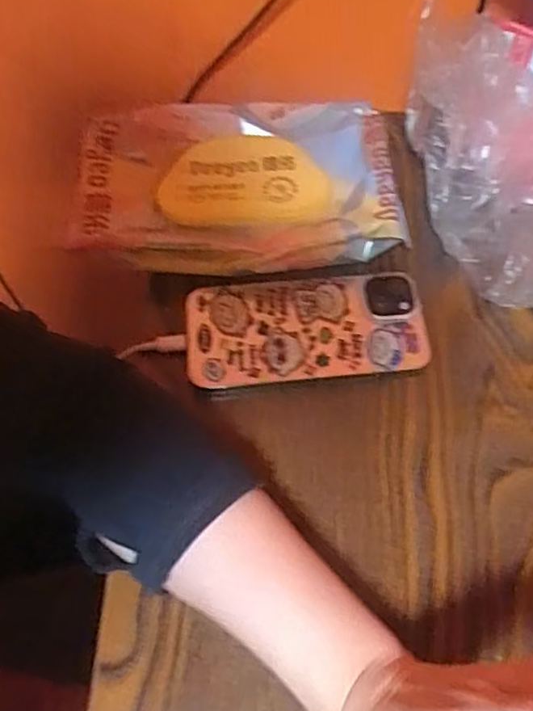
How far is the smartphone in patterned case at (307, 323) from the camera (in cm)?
40.9
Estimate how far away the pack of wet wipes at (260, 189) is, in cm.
43.4
